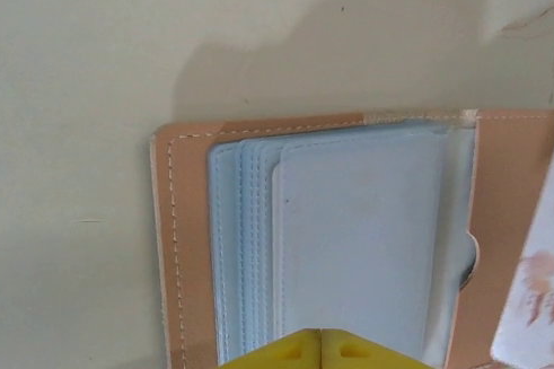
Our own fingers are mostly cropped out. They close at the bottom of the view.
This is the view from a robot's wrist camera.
side shift to align with the stitched brown cover at column 515, row 140	Right by 7 cm.
in-hand camera vertical offset from the gripper axis to the stitched brown cover at column 515, row 140	Up by 2 cm.
the stitched brown cover at column 515, row 140 approach depth from the gripper tips	7 cm.
